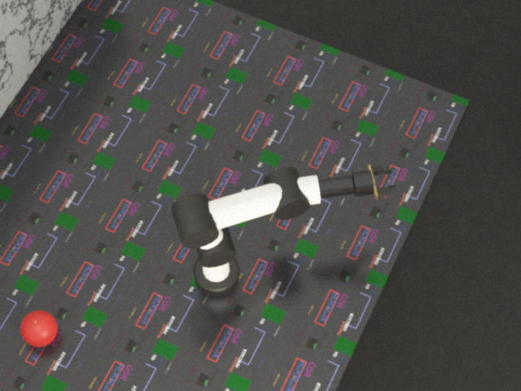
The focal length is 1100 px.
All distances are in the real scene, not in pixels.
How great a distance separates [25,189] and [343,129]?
2.616 ft

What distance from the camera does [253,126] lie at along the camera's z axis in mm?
2749

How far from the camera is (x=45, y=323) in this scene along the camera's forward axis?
2.438m

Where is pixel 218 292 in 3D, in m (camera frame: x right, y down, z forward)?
(-0.096, 0.223, 2.520)

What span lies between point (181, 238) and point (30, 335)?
450 millimetres

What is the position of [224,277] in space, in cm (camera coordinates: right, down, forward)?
(-8.3, 18.7, 251.3)

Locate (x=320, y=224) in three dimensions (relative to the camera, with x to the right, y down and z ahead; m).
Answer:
(0.143, 0.069, 2.623)

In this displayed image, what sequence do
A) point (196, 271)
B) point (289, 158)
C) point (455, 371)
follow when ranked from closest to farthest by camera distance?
point (196, 271), point (289, 158), point (455, 371)

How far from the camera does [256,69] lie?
9.279 ft

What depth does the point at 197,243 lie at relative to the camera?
2281 millimetres

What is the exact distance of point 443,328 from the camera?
3136 mm

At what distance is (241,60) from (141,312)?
2.393ft

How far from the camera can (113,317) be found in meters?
2.518

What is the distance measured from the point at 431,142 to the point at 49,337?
3.404 feet

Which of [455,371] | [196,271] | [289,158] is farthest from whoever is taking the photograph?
[455,371]

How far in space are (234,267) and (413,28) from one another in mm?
1419

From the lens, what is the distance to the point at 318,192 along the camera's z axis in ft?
7.769

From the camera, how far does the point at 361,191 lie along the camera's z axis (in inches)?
93.63

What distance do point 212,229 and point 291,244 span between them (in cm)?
39.5

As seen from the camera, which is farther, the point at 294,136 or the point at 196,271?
the point at 294,136

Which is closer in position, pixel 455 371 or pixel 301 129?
pixel 301 129

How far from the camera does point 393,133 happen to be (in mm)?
2737
